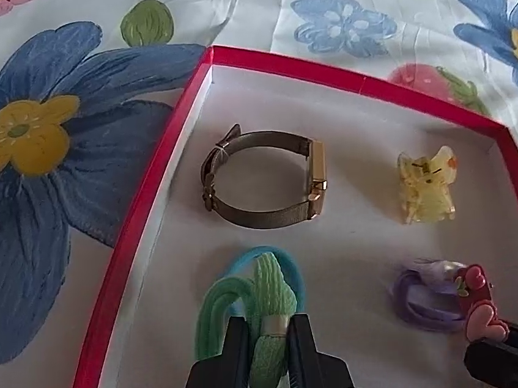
How wide must the gripper open to fit around the watch in inches?
=> 2.4
What distance is the watch from the camera at in inches?
=> 6.7
